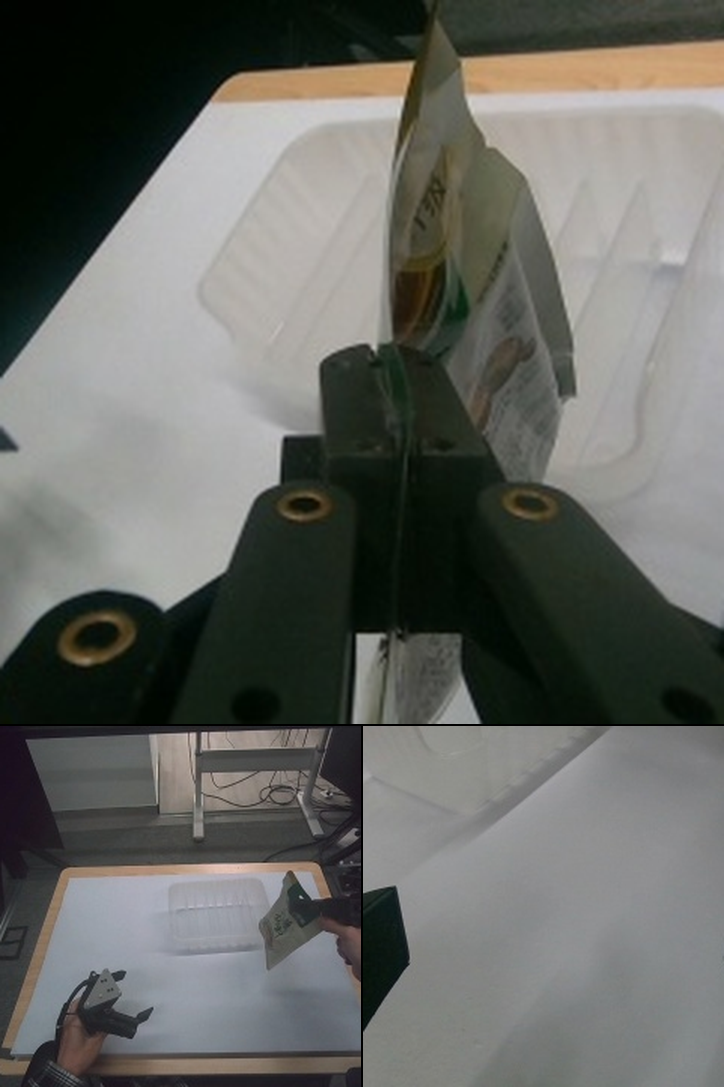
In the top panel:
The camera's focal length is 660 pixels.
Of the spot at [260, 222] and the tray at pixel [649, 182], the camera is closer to the tray at pixel [649, 182].
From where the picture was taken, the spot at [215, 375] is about 448 mm away.
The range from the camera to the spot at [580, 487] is 292 mm.
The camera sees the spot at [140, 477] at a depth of 432 mm.
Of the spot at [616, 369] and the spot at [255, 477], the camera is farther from the spot at [255, 477].
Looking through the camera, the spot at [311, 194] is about 399 mm away.
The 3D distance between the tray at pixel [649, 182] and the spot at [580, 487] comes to 137 mm.
